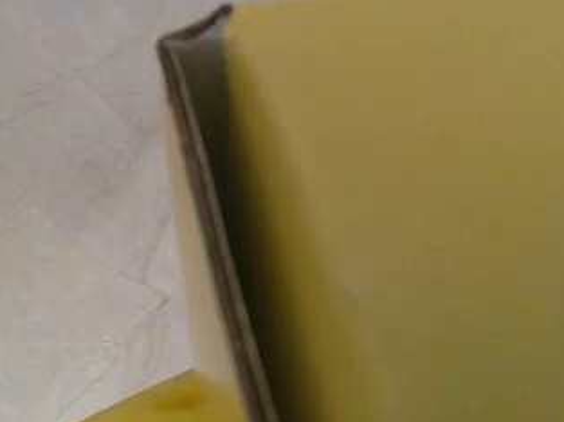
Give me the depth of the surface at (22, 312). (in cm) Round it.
About 30 centimeters.
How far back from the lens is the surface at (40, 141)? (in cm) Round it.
About 30 centimeters.
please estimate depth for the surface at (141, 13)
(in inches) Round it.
About 13 inches.
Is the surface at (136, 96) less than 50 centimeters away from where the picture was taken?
Yep.
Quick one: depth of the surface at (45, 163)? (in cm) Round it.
About 30 centimeters.
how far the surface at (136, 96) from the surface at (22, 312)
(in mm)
About 112 millimeters.
